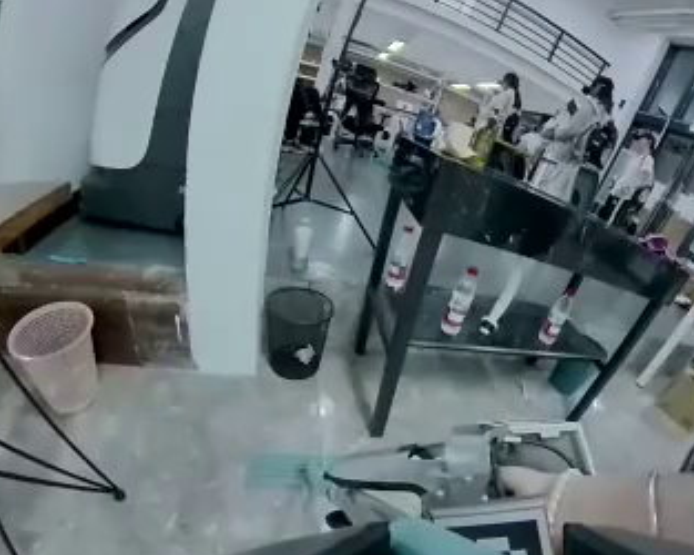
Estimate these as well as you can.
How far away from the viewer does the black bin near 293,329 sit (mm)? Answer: 1164mm
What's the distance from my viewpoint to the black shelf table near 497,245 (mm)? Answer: 741mm
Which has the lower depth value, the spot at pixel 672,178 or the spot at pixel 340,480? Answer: The spot at pixel 340,480
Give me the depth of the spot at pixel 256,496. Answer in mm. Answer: 822mm
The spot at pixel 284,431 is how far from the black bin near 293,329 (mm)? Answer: 333mm
